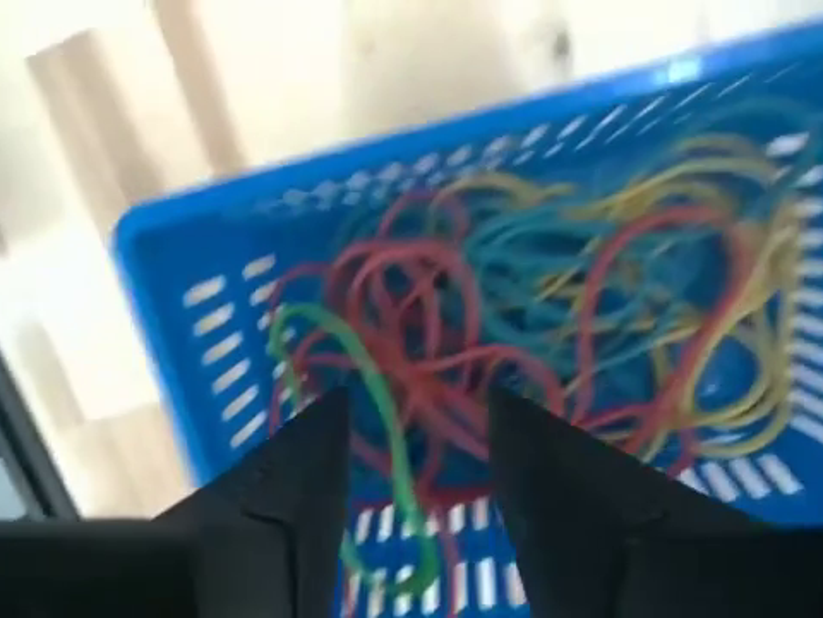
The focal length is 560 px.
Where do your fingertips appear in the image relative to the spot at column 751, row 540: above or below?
In the image, the fingertips are above the spot at column 751, row 540.
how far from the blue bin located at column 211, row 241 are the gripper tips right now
It measures 0.063 m.
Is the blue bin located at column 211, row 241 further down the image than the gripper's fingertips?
No.
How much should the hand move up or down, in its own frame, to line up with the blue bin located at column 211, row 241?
The gripper should go 0.026 m up.
